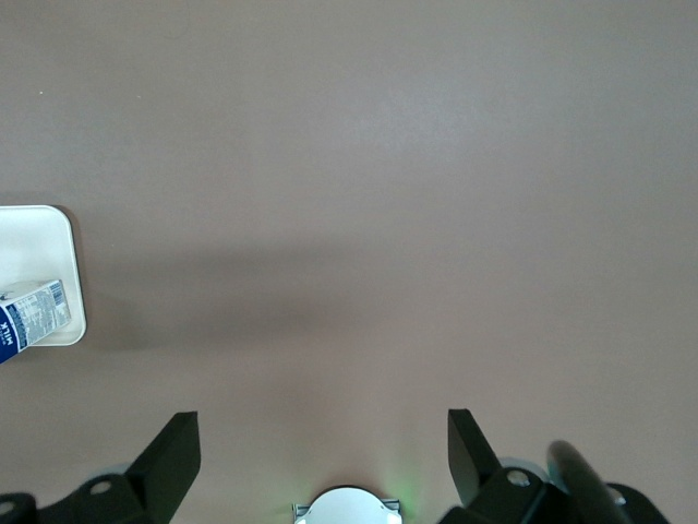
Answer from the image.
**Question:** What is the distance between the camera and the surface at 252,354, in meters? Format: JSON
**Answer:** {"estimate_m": 0.675}

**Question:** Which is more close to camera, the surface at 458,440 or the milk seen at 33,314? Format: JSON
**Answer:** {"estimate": "surface at 458,440"}

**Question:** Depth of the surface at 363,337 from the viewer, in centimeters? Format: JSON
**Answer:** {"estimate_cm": 66.9}

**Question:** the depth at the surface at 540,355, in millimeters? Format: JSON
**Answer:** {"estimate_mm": 675}

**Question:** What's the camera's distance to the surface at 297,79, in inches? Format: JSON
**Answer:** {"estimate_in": 23.2}

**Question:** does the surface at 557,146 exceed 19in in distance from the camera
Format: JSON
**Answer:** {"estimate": true}

